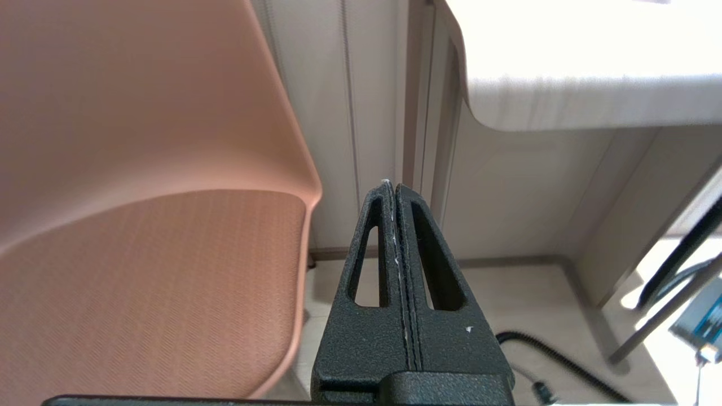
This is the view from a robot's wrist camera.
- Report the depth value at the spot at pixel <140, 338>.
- 42.9 cm.
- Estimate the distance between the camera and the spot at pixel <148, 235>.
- 54.0 cm.
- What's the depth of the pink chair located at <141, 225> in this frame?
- 55.2 cm.
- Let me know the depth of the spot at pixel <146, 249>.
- 52.1 cm.
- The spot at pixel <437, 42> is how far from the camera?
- 33.6 cm.
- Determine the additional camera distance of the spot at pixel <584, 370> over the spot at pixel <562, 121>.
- 60.0 cm.
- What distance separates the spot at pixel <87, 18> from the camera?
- 43.4 cm.
